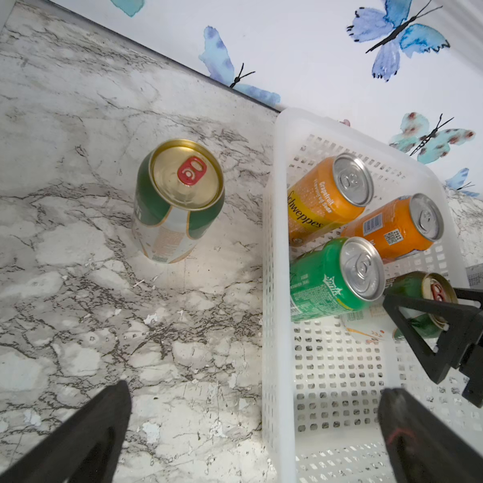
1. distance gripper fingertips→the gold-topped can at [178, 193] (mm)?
134
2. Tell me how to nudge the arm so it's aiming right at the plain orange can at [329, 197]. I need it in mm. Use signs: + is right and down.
(70, -12)
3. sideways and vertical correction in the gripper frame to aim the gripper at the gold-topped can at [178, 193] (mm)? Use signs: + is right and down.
(-51, -34)
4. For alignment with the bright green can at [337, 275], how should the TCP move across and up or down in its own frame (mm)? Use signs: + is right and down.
(68, 33)
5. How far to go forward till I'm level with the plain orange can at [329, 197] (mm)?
183
